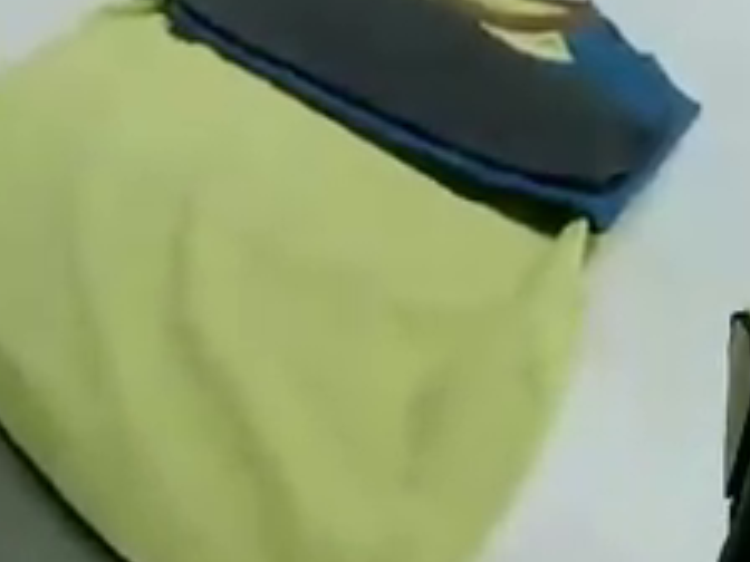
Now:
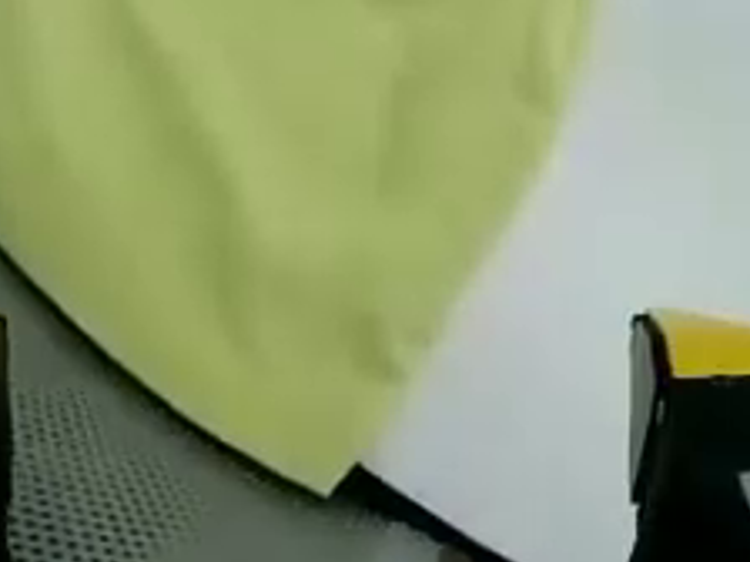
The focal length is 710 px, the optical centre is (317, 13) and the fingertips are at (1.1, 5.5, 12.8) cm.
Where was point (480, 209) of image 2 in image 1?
[489, 493]
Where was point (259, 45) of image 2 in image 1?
[304, 367]
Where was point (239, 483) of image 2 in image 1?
out of view
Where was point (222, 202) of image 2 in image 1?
[277, 490]
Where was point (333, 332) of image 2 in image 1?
out of view
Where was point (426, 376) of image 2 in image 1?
out of view
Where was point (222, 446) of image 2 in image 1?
out of view
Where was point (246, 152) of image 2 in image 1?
[294, 453]
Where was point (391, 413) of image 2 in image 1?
out of view
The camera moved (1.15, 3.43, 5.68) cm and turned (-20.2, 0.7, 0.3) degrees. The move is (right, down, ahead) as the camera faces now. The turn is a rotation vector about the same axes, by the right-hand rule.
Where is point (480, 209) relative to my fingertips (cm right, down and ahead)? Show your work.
In image 1: (489, 493)
Lens distortion: too large to triangulate
Depth ~ 20.8 cm
Right of the camera ~ 5.0 cm
Down from the camera ~ 6.0 cm
Offset = (right, down, depth) - fingertips = (5.0, 6.0, 20.8) - (1.1, 5.5, 12.8) = (3.9, 0.5, 8.0) cm
Is that point where the fingertips would close? no
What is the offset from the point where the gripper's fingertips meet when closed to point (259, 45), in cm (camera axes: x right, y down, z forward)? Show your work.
In image 1: (304, 367)
Lens distortion: too large to triangulate
Depth ~ 24.3 cm
Right of the camera = (x - centre x) * depth / focal length = (259 - 317) * 24.3 / 710 = -2.0 cm
Down from the camera = (y - centre y) * depth / focal length = (45 - 13) * 24.3 / 710 = 1.1 cm
Offset = (right, down, depth) - fingertips = (-2.0, 1.1, 24.3) - (1.1, 5.5, 12.8) = (-3.1, -4.4, 11.5) cm
Is that point where the fingertips would close? no
